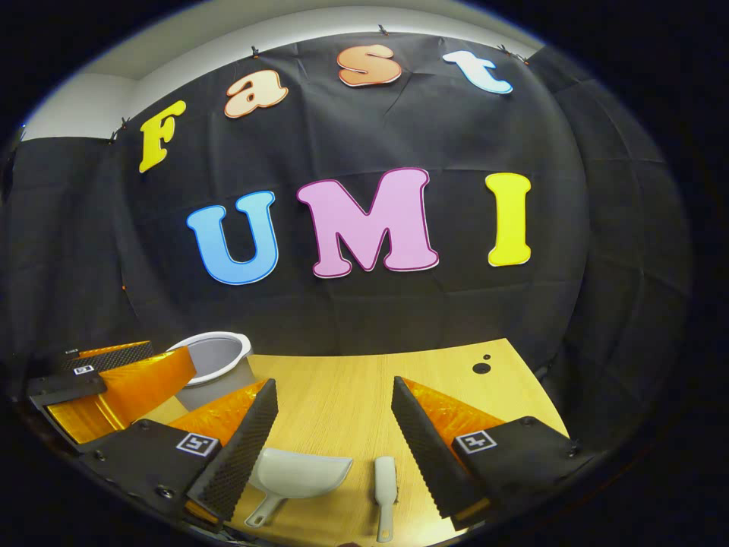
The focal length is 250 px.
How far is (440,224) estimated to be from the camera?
0.63 metres

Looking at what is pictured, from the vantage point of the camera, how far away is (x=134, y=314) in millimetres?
684

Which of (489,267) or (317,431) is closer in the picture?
(317,431)

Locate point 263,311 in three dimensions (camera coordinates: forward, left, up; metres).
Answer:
(0.711, 0.319, -0.136)

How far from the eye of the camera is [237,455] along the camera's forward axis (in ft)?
0.20

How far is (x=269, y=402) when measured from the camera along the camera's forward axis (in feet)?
0.39

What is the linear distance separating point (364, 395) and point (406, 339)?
0.26 meters

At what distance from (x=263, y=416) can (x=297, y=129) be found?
71.0cm

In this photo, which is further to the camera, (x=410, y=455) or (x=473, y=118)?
(x=473, y=118)

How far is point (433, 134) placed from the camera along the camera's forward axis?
21.24 inches

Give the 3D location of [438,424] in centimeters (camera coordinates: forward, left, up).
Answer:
(8.8, -3.7, -7.8)

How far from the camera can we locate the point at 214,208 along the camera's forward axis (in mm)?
605

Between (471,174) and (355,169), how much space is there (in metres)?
0.32

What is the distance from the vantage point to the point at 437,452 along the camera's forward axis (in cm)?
7.0

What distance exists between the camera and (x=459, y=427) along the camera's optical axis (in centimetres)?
8.3

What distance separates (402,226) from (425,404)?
56.6cm

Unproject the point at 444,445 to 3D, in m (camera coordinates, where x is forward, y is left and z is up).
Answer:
(0.070, -0.036, -0.077)

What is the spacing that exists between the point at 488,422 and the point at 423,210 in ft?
1.97

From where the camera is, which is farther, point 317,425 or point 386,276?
point 386,276

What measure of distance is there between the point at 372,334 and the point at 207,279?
0.58m

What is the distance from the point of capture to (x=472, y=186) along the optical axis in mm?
587
